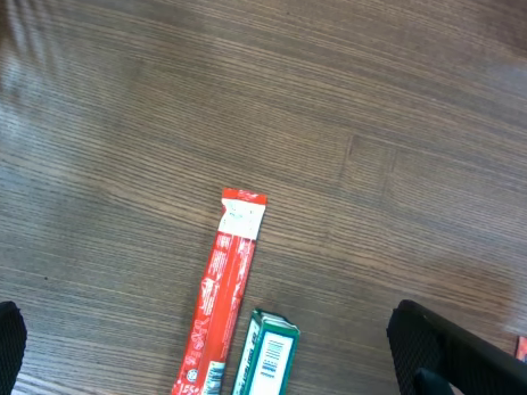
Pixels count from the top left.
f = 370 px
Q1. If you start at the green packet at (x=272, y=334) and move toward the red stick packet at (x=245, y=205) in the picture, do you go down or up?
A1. up

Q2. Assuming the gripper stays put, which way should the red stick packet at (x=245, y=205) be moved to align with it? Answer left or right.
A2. left

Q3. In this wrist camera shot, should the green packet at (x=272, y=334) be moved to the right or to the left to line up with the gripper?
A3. left

